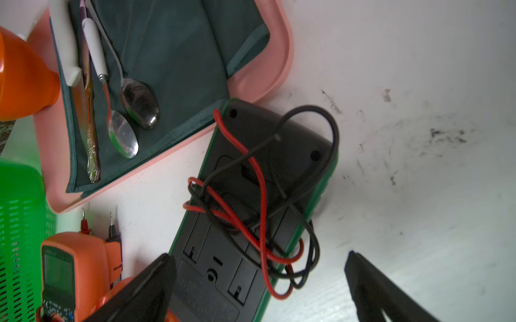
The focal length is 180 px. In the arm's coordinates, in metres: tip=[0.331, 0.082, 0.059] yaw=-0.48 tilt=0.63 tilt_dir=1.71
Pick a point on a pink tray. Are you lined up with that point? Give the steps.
Pink tray: pixel (262, 76)
Where the gripper would land if it went straight down: (266, 253)
Offset right in the picture ≈ -0.018 m
Offset up in the picture ≈ 0.116 m
Picture right, in the arm's axes = (cos(yaw), sin(yaw)) = (cos(-0.48), sin(-0.48)) = (0.887, -0.462)
Picture up, in the arm's axes = (-sin(yaw), cos(yaw)) = (0.462, 0.887)
Move = offset right · picture right + offset up · picture up = -0.018 · (0.887, -0.462) + 0.116 · (0.462, 0.887) = (0.038, 0.111) m
New position = tip + move = (0.331, 0.082) + (0.038, 0.111) = (0.369, 0.193) m
Length of the move = √(0.038² + 0.111²) = 0.117 m
Lined up (within 0.02 m)? 0.117 ≥ 0.02, so no
